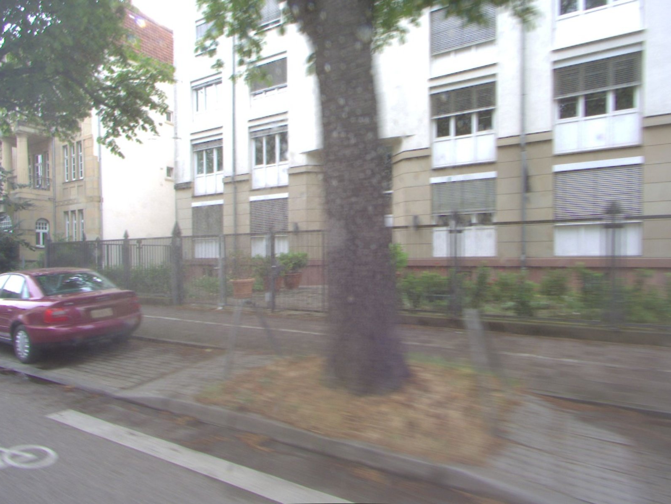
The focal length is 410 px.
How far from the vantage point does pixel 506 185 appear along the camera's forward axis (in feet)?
42.4

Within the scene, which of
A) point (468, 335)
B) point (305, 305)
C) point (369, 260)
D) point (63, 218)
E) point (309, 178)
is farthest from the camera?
point (63, 218)

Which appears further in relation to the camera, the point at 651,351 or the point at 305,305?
the point at 305,305

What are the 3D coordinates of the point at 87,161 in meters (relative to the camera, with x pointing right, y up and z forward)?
(-15.07, 5.30, 25.19)

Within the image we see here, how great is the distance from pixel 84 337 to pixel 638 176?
13.6m

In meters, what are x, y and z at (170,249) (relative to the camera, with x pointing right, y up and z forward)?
(-4.91, 0.07, 12.31)

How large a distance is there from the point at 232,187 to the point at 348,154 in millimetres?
15917

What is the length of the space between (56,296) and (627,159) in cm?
1369

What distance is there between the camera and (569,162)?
39.6 feet

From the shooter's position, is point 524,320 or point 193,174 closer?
point 524,320

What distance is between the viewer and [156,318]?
964 centimetres

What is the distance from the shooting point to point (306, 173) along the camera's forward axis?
16.8 meters

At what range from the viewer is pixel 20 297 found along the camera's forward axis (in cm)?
684

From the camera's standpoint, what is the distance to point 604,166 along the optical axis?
11.6 m

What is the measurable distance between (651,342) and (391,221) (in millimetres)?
5013

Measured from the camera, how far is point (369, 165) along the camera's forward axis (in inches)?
155

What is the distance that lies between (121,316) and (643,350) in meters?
8.21

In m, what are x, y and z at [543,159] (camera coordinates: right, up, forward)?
(6.26, 2.66, 12.40)

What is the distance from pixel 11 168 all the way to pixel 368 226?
31.3 metres

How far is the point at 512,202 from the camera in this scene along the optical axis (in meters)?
12.8

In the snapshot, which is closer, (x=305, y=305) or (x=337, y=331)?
(x=337, y=331)

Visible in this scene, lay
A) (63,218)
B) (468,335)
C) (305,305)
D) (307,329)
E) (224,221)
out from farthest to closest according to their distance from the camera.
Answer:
(63,218) > (224,221) > (305,305) > (307,329) > (468,335)

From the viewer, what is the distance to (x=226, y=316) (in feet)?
32.3
